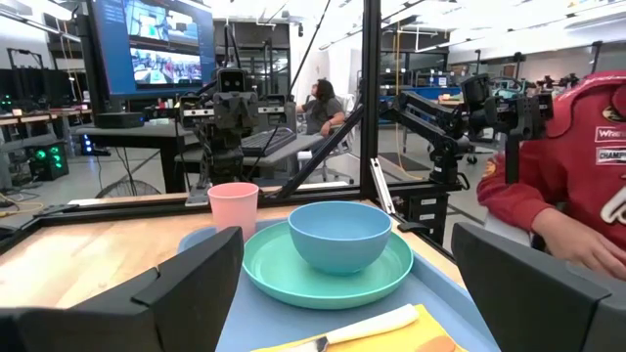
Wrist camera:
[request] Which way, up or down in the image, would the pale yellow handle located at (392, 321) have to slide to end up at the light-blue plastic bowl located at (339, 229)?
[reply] up
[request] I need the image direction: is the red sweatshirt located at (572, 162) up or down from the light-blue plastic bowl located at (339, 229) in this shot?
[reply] up
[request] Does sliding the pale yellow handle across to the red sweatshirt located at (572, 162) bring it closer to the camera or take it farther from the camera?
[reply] farther
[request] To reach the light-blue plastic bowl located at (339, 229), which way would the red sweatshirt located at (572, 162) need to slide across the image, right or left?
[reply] left
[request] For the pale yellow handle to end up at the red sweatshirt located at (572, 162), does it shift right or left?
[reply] right
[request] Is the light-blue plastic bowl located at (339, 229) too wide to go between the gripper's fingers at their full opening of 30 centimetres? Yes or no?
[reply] no
